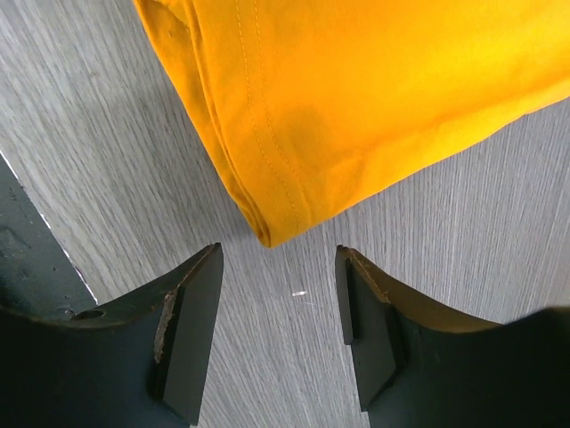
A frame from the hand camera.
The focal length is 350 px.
nearer item, the point at (x=322, y=46) vs the point at (x=525, y=275) ... point at (x=322, y=46)
3D dist the point at (x=322, y=46) to the point at (x=525, y=275) (metres) ... 0.241
the point at (x=306, y=258) distance from lens (metres) ... 0.188
closest to lens, the point at (x=540, y=273) or the point at (x=278, y=318) ... point at (x=278, y=318)
nearest pick (the point at (x=26, y=220), the point at (x=466, y=173)) ... point at (x=26, y=220)
direct distance the point at (x=466, y=173)–the point at (x=26, y=220) (metres) ... 0.221
